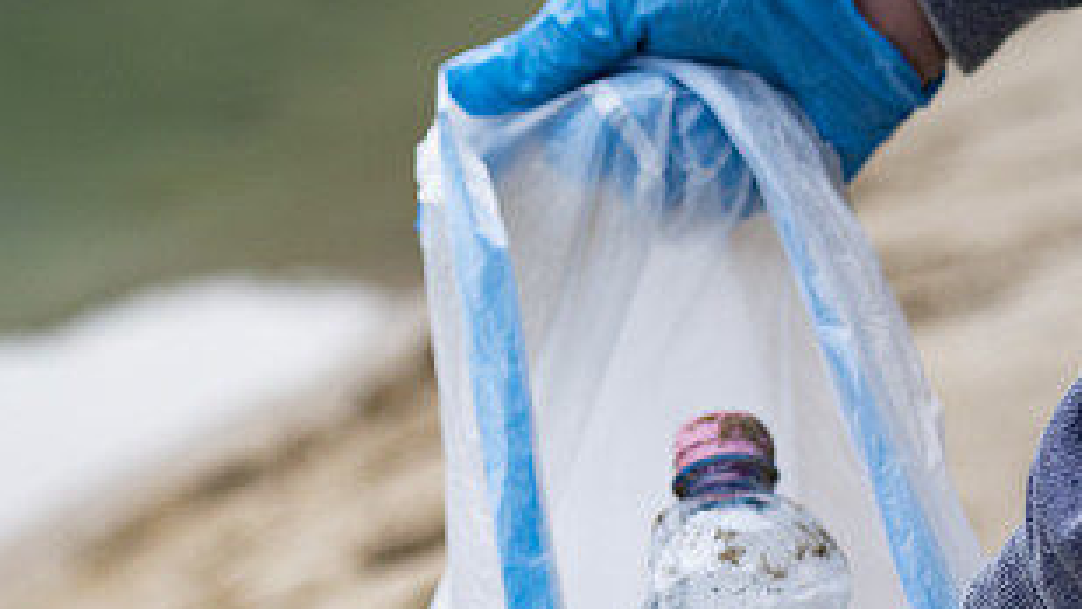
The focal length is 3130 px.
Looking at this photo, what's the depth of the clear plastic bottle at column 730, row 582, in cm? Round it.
103 cm
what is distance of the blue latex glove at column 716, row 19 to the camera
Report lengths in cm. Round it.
110 cm
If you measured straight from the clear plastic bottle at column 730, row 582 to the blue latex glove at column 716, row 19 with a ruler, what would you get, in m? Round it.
0.21 m
